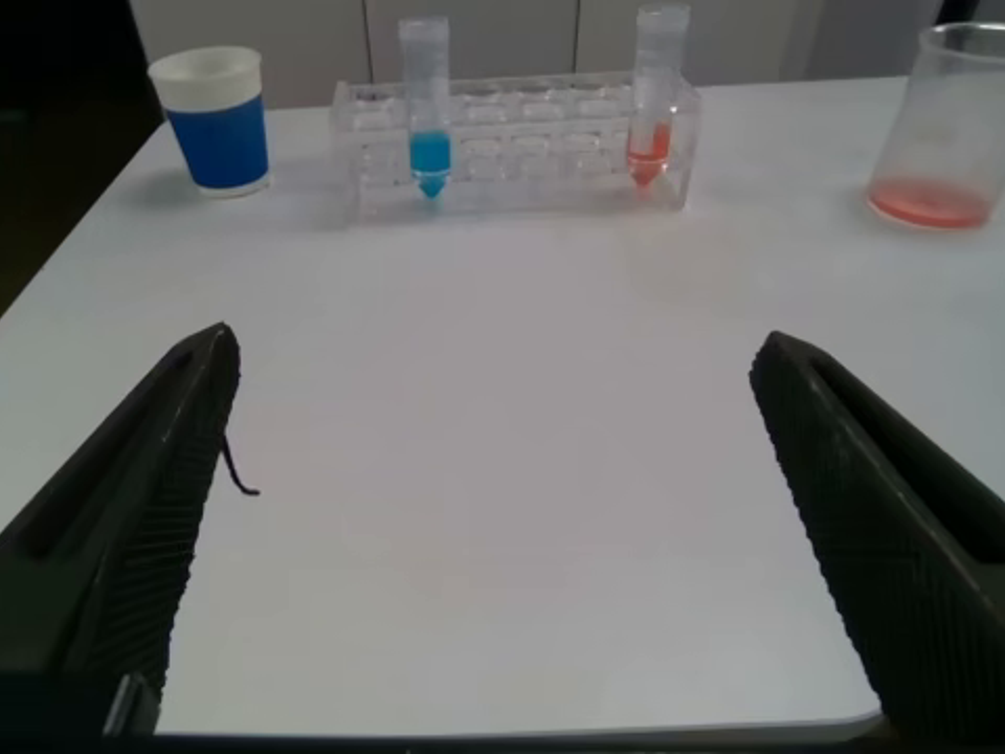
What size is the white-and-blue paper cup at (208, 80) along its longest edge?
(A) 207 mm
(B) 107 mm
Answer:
B
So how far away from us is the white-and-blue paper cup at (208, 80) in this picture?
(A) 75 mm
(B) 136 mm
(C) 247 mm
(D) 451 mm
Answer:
D
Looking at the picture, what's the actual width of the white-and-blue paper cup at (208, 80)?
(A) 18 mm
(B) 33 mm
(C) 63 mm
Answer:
C
